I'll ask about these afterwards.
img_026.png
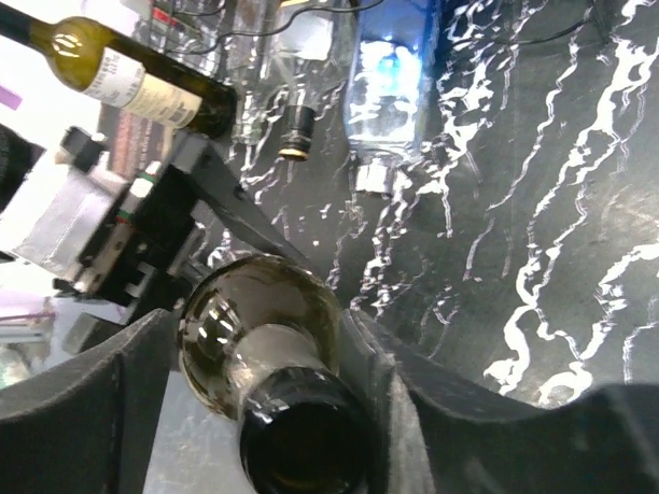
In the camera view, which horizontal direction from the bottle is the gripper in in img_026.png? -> right
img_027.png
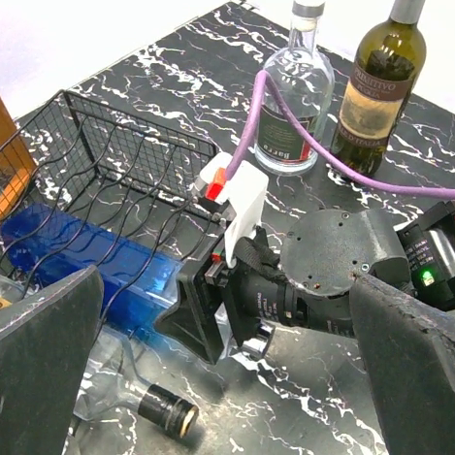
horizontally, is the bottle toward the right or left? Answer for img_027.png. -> right
